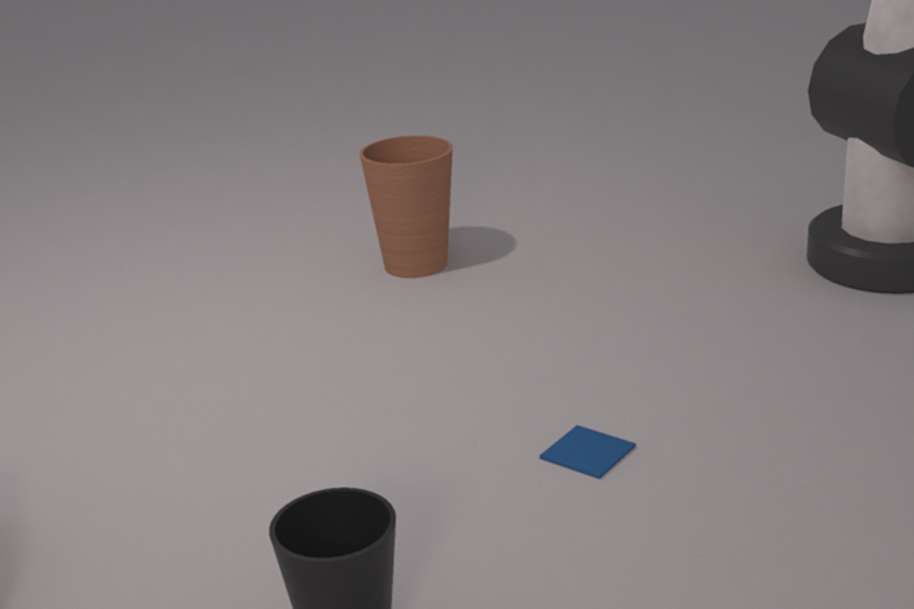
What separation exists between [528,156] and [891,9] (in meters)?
0.50

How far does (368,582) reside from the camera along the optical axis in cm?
62.1

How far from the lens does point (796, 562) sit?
0.70 metres

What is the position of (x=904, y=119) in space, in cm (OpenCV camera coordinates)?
(33.9, -14.0, 94.2)

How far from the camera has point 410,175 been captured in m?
1.05

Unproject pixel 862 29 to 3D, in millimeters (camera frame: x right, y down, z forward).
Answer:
(328, -223, 1007)

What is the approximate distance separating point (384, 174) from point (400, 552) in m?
0.41

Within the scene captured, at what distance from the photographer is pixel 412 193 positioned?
1057 mm

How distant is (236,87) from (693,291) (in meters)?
0.92

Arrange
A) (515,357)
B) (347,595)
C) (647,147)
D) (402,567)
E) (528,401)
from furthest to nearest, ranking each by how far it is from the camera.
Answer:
1. (647,147)
2. (515,357)
3. (528,401)
4. (402,567)
5. (347,595)

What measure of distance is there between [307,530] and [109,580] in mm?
147

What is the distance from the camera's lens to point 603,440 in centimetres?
82.9

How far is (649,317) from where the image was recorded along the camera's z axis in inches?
39.30

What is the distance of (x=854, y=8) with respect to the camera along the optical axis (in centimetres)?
194.1

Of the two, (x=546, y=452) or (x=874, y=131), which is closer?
(x=546, y=452)

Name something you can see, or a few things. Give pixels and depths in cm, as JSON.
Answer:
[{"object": "cup", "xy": [410, 202], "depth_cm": 106.1}]

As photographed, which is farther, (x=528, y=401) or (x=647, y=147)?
(x=647, y=147)

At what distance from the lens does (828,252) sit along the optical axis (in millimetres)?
1025
